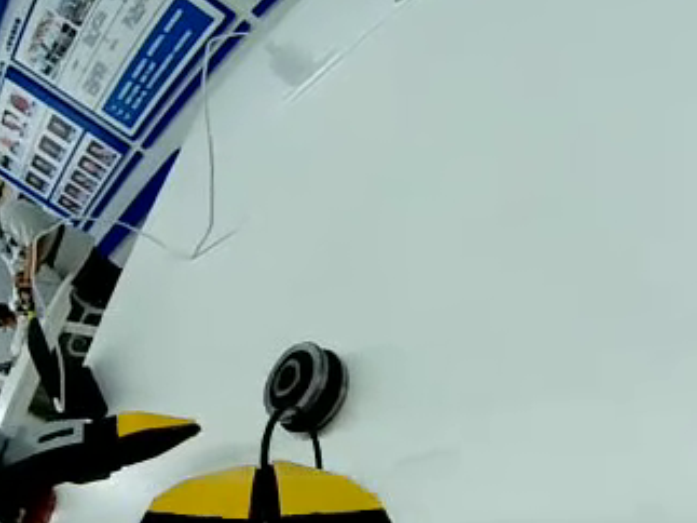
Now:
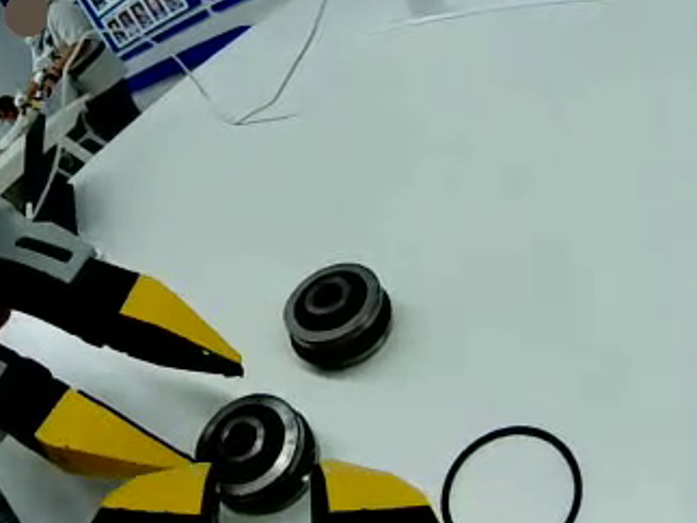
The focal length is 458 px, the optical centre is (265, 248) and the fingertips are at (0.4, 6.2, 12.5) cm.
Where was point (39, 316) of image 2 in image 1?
[73, 482]
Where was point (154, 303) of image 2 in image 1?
[135, 421]
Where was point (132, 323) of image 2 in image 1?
[127, 439]
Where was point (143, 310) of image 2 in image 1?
[130, 428]
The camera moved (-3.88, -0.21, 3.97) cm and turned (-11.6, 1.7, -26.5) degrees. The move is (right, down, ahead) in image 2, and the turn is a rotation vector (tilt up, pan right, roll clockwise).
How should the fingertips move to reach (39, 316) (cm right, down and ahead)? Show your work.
In image 1: (73, 482)
Lens distortion: too large to triangulate
Estimated depth: about 16.4 cm
Right of the camera: about -8.9 cm
Down from the camera: about 2.7 cm
From the fingertips = (right, down, depth) - fingertips = (-8.9, 2.7, 16.4) - (0.4, 6.2, 12.5) = (-9.3, -3.5, 3.9) cm
Between the fingers? no
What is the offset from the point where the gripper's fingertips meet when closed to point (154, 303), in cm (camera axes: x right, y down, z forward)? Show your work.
In image 1: (135, 421)
Lens distortion: too large to triangulate
Estimated depth: about 15.4 cm
Right of the camera = (x - centre x) * depth / focal length = (154 - 265) * 15.4 / 458 = -3.7 cm
Down from the camera = (y - centre y) * depth / focal length = (303 - 248) * 15.4 / 458 = 1.8 cm
From the fingertips = (right, down, depth) - fingertips = (-3.7, 1.8, 15.4) - (0.4, 6.2, 12.5) = (-4.1, -4.4, 2.9) cm
Between the fingers? no
